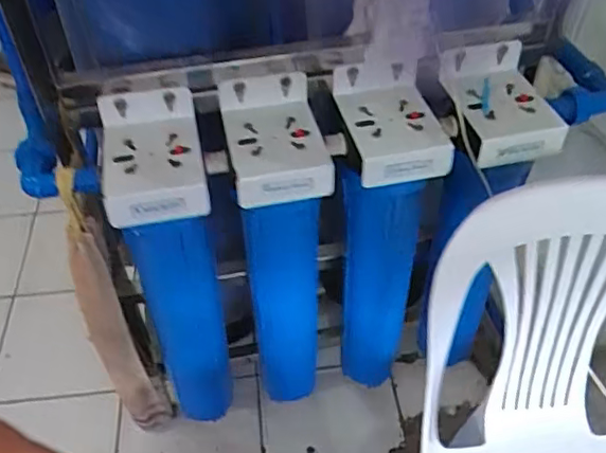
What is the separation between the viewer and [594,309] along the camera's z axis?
0.82 m

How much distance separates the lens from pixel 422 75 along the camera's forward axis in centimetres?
81.3

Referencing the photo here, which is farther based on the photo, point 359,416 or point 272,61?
point 359,416

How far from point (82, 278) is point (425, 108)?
1.633ft

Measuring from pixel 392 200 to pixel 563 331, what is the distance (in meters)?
0.30

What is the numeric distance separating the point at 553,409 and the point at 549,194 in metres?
0.39

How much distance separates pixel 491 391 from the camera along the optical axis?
0.88m

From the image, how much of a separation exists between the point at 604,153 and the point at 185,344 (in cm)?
88.8

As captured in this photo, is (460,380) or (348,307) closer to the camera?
(348,307)

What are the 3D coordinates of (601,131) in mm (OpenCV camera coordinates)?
(585, -186, 1221)

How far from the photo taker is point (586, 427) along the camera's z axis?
89.3cm

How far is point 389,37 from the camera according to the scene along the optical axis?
2.463 ft

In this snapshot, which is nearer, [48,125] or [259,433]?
[48,125]

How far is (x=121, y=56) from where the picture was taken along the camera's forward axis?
0.75 meters

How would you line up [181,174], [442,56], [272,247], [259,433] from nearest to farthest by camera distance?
[181,174]
[442,56]
[272,247]
[259,433]

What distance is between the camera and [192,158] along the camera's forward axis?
0.72 metres

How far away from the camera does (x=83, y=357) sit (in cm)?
150.6

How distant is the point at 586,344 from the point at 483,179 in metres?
0.27

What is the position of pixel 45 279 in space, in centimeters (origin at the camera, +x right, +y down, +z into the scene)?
(-68.3, 14.2, 164.7)

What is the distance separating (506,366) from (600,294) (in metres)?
0.16

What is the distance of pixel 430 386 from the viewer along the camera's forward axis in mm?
802

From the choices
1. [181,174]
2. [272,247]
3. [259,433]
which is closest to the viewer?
[181,174]

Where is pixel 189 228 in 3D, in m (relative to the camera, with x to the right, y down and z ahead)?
(-0.135, 0.002, 0.735)
